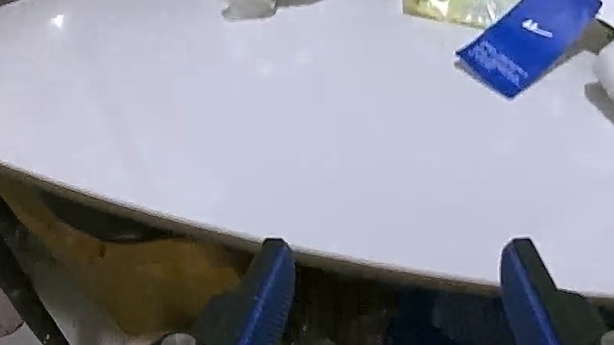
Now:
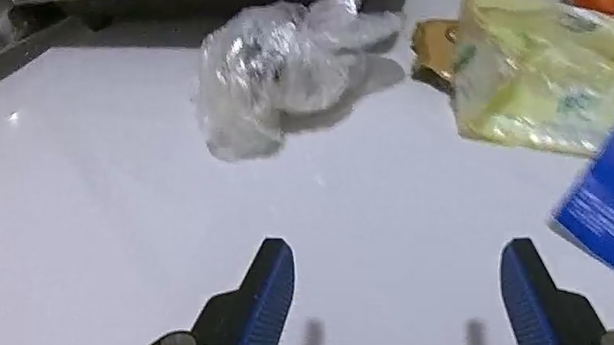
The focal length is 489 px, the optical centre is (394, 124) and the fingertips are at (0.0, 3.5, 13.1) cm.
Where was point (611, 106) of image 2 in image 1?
out of view
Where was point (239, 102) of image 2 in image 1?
out of view
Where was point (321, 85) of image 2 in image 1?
out of view
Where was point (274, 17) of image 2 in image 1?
out of view
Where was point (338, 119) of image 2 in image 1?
[317, 0]
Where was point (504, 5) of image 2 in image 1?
out of view
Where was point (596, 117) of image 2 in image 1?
[503, 1]
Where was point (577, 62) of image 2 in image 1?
out of view
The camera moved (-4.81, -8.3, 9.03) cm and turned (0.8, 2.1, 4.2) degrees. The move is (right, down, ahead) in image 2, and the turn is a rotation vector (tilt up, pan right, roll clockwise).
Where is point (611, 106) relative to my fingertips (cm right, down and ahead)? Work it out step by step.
Match in image 1: out of view, so can't triangulate
Estimated depth ≈ 24.6 cm
Right of the camera ≈ 11.7 cm
Down from the camera ≈ -1.0 cm
From the fingertips = (right, down, depth) - fingertips = (11.7, -1.0, 24.6) - (0.0, 3.5, 13.1) = (11.7, -4.5, 11.5) cm
Between the fingers? no
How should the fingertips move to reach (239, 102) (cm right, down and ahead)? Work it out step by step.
Match in image 1: out of view, so can't triangulate
Estimated depth ≈ 22.8 cm
Right of the camera ≈ -7.5 cm
Down from the camera ≈ -1.1 cm
From the fingertips = (right, down, depth) - fingertips = (-7.5, -1.1, 22.8) - (0.0, 3.5, 13.1) = (-7.5, -4.6, 9.7) cm
Between the fingers? no
